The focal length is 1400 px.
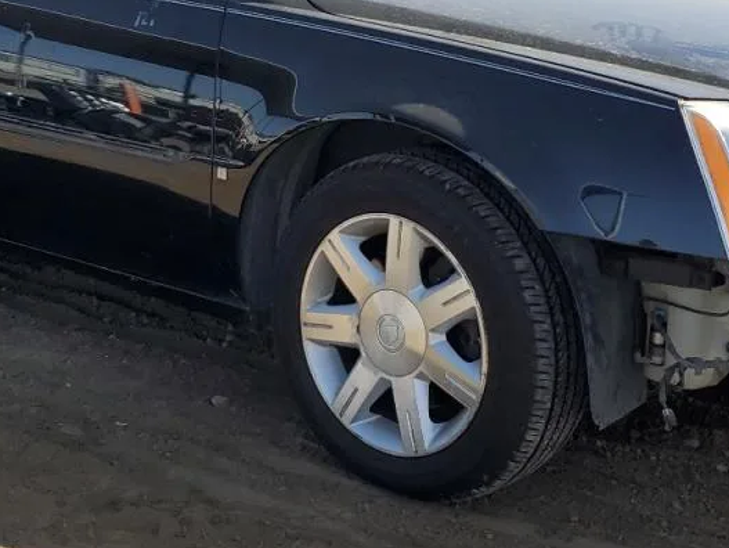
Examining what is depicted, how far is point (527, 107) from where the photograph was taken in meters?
2.97

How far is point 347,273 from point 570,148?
64cm

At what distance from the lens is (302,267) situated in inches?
131

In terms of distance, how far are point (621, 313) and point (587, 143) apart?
38 centimetres

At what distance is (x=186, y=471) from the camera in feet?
11.4

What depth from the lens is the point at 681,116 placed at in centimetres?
279

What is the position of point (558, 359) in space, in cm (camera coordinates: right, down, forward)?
(40, 18, 295)

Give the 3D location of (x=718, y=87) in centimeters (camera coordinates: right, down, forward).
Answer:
(76, -40, 296)

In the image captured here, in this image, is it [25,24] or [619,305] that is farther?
[25,24]

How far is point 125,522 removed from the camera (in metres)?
3.19

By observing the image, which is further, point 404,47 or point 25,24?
point 25,24

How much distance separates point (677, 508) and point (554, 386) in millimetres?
585

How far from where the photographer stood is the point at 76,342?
4.33 meters

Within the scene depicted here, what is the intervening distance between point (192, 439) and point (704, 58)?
1596mm

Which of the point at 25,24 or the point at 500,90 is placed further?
the point at 25,24

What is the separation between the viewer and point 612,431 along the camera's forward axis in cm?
376

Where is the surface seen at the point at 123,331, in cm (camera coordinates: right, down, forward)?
(-76, 18, 444)

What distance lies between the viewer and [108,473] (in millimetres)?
3441

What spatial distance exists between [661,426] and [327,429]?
37.2 inches

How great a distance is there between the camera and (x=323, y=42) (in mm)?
3323

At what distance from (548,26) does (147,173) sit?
110 cm
